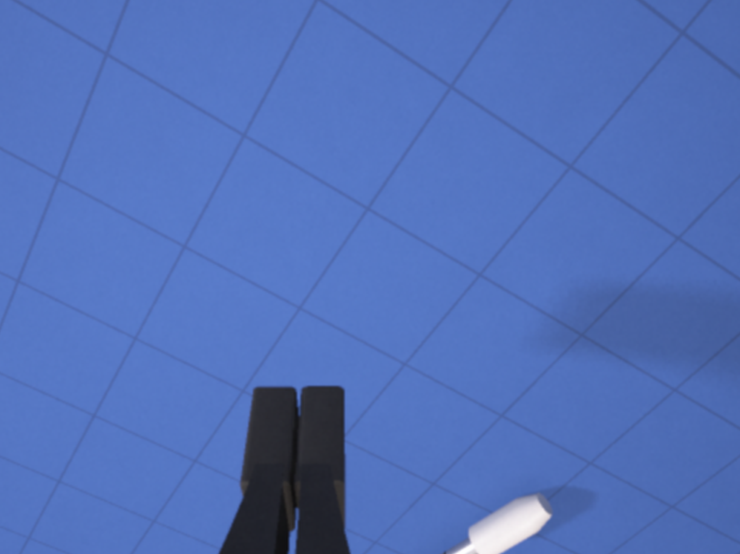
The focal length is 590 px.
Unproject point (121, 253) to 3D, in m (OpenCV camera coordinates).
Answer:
(-0.066, -0.006, 0.153)

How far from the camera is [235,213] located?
0.482 feet

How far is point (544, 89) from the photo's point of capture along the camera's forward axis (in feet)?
0.434

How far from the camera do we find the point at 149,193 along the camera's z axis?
5.69 inches

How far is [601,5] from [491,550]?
0.522 feet

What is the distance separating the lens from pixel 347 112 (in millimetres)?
135

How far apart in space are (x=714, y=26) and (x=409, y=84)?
6.5 cm

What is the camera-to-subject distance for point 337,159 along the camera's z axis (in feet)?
0.460

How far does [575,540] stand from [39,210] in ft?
0.646

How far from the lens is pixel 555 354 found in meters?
0.167

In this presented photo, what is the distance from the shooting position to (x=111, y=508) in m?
0.200

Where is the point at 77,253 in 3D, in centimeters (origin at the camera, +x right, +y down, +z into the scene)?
(-7.8, -0.6, 15.3)

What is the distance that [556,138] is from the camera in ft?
0.452

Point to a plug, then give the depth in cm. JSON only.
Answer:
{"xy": [487, 537], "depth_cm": 19.0}

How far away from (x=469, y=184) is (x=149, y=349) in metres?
0.101
